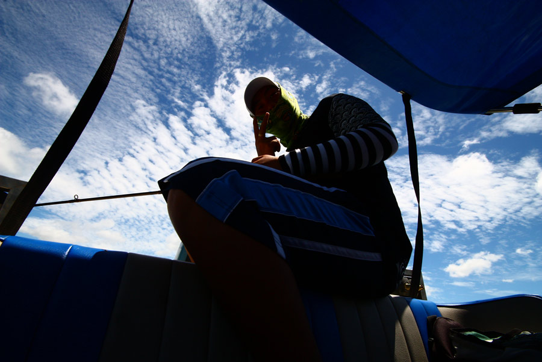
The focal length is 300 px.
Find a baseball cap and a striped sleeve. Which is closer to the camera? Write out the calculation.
Baseball cap: at (255, 90), depth ≈ 116.3 cm
Striped sleeve: at (344, 152), depth ≈ 70.6 cm
Comparison: 70.6 < 116.3
Answer: striped sleeve
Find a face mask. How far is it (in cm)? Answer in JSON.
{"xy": [285, 118], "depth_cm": 114.4}
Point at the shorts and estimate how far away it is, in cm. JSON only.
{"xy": [290, 220], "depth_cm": 59.3}
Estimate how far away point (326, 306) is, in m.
0.675
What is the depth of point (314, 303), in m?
0.657
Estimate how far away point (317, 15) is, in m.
1.150
